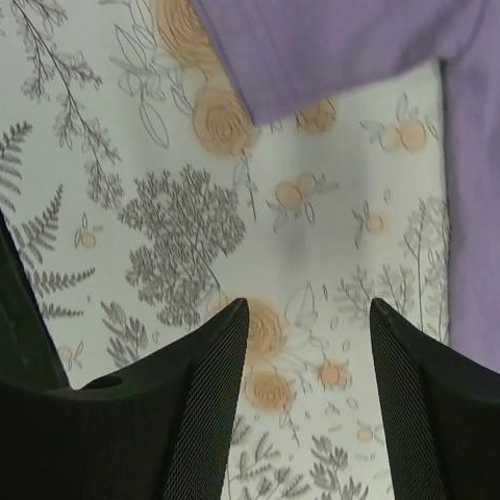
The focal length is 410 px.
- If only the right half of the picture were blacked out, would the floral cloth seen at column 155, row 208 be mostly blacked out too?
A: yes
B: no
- B
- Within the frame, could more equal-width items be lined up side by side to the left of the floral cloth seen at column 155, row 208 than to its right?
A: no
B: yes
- A
